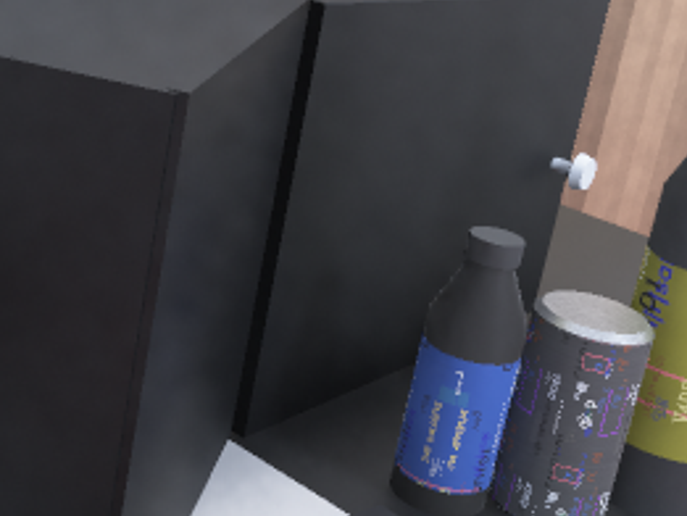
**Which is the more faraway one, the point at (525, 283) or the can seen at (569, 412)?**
The point at (525, 283)

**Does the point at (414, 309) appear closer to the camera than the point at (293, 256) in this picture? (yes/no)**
No

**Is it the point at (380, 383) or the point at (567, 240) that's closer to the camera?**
The point at (380, 383)

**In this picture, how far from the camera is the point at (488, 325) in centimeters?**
72.0 cm

